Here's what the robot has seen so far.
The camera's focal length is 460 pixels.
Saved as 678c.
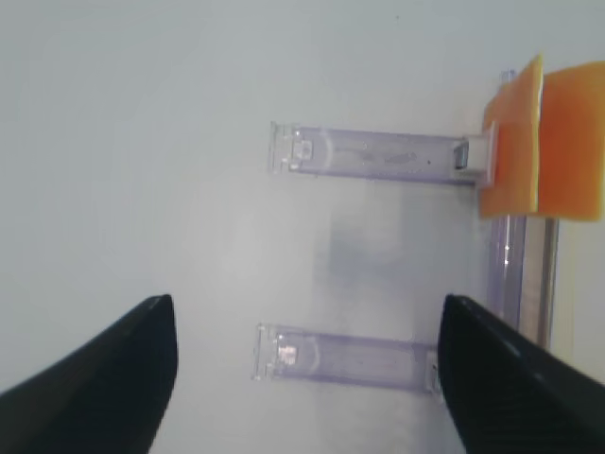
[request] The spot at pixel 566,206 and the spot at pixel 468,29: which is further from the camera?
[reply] The spot at pixel 468,29 is further away.
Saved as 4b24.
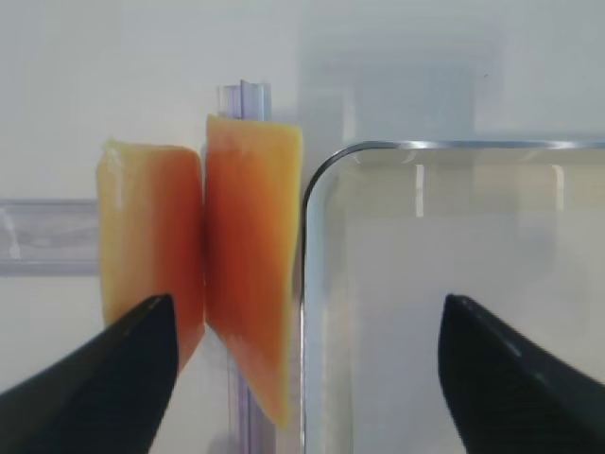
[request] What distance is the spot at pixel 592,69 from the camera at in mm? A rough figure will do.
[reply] That's 199 millimeters.
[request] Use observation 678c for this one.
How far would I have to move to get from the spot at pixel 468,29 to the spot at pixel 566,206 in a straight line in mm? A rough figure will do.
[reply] About 152 millimeters apart.
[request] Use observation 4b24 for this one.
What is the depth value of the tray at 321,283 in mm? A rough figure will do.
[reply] I'd say 216 millimeters.
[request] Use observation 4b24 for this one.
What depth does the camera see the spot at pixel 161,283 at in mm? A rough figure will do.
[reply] Around 139 millimeters.
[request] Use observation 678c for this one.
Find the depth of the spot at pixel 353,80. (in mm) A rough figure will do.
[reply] Around 348 millimeters.
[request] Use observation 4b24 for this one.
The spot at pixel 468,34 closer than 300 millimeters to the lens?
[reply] yes
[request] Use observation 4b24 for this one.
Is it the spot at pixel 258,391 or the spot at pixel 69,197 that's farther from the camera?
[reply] The spot at pixel 69,197, it's more distant.
